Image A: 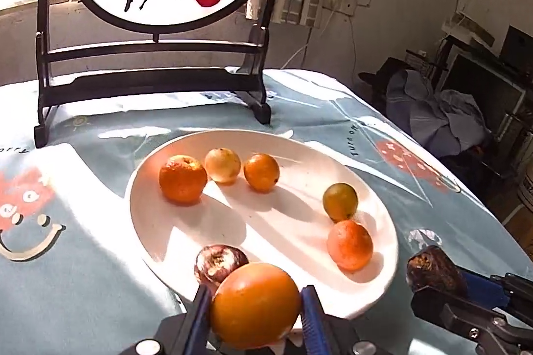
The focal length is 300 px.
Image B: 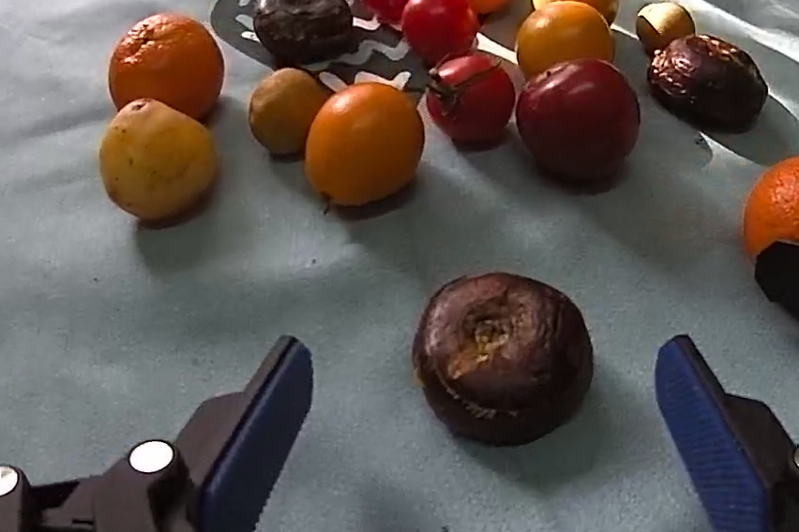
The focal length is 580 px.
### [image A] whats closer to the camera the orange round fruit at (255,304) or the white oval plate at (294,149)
The orange round fruit, I think.

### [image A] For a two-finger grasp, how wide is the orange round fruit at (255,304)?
roughly 38 mm

